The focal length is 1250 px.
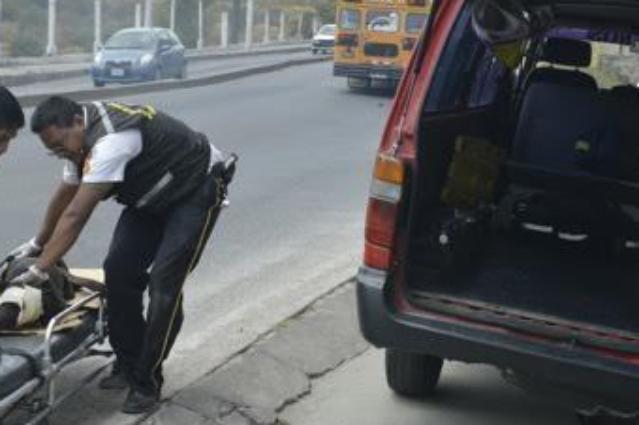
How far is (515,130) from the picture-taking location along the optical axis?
7295 mm

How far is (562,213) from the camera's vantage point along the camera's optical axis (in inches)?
268

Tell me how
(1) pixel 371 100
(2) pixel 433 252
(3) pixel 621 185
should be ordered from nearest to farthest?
(2) pixel 433 252, (3) pixel 621 185, (1) pixel 371 100

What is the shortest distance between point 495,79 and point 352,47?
24.1 meters

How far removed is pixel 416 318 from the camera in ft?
16.3

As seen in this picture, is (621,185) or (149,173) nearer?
(149,173)

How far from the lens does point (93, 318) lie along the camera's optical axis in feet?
17.7

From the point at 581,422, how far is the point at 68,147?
265 cm

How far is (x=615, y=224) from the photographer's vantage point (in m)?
6.82

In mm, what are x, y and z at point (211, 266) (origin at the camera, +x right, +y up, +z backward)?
(-787, -390, -9064)

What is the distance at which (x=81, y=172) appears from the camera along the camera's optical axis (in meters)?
5.13

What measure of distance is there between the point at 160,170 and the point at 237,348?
1413 millimetres

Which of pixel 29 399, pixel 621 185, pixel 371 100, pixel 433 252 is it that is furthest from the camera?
pixel 371 100

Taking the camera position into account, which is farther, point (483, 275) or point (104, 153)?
point (483, 275)

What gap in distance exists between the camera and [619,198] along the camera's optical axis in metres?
7.09

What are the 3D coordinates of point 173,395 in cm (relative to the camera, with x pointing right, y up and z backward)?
(-63, -80, -543)

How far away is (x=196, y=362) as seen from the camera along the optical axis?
610 centimetres

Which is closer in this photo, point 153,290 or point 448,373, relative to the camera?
point 153,290

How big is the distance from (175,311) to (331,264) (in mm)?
3996

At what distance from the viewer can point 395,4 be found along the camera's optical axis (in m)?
30.9

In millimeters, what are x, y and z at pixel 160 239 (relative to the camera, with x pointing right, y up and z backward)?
(-684, -117, -5352)

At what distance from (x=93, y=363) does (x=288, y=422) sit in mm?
1036

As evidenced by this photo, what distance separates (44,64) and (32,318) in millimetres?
36940
